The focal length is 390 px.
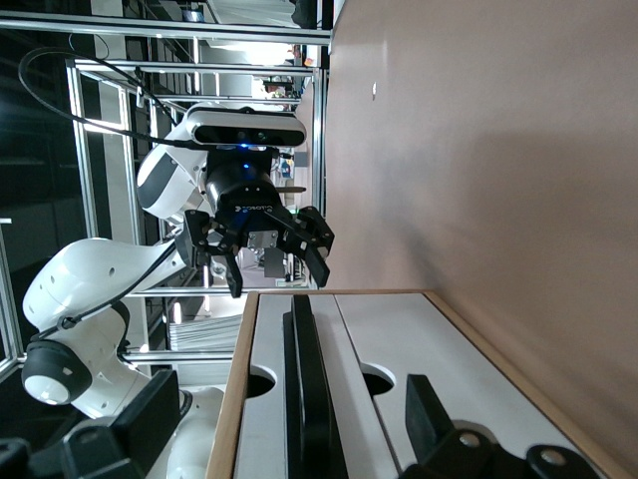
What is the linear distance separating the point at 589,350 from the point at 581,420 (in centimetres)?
4.2

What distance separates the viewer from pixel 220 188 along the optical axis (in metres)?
0.38

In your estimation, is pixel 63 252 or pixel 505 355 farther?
pixel 63 252

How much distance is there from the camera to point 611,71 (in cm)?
19.9

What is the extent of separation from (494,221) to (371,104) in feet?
1.53

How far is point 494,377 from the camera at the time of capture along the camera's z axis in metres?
0.26

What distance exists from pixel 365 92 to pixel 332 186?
47.9cm

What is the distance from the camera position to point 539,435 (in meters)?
0.21

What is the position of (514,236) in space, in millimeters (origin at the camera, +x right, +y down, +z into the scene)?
(143, -4, 283)

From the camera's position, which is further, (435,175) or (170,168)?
(170,168)

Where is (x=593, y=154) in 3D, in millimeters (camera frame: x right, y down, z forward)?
(150, -48, 210)

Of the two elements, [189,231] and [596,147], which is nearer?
[596,147]

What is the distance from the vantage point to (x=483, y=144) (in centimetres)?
32.4

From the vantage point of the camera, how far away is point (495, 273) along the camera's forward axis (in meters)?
0.31

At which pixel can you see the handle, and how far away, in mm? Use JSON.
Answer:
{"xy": [310, 390], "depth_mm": 200}

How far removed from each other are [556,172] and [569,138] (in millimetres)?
22

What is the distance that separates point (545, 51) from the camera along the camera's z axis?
24.8 cm

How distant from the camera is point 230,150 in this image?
1.311ft
